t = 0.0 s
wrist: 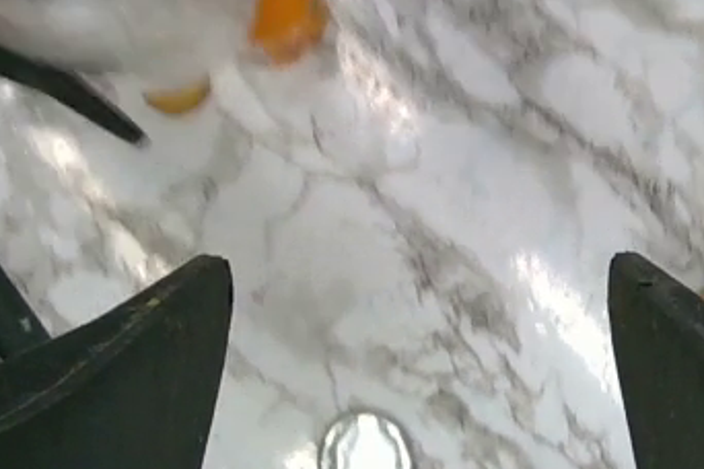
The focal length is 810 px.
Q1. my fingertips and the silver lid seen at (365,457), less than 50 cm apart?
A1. Yep.

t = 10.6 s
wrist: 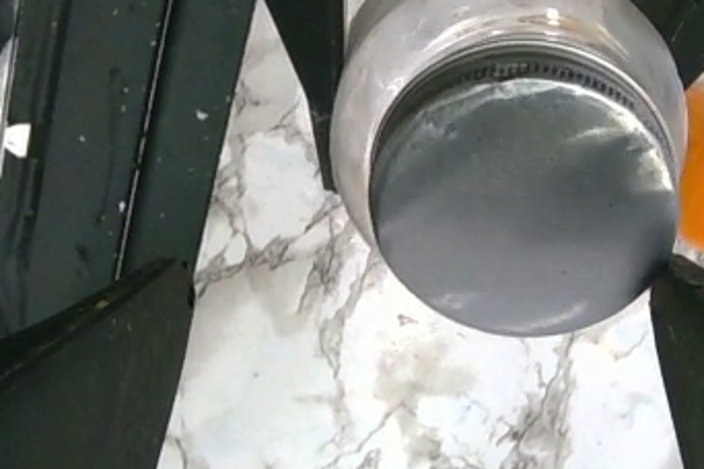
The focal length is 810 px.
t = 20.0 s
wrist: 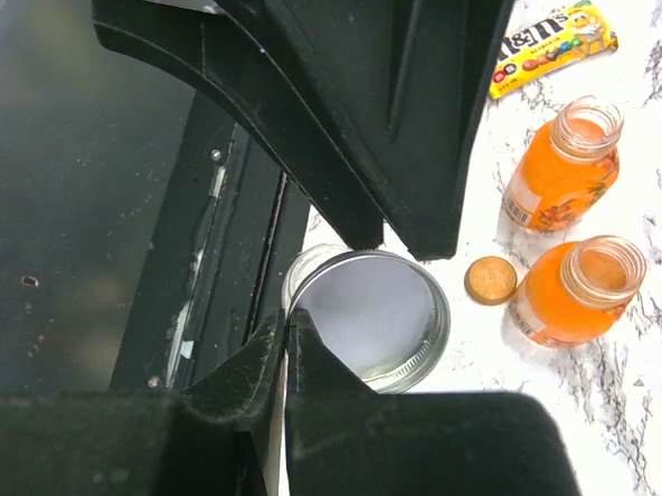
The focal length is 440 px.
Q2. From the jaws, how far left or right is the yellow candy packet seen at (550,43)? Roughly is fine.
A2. Right 23 cm.

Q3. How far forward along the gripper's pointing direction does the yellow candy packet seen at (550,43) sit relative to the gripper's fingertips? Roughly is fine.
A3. 33 cm.

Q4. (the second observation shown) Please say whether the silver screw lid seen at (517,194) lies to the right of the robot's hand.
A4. Yep.

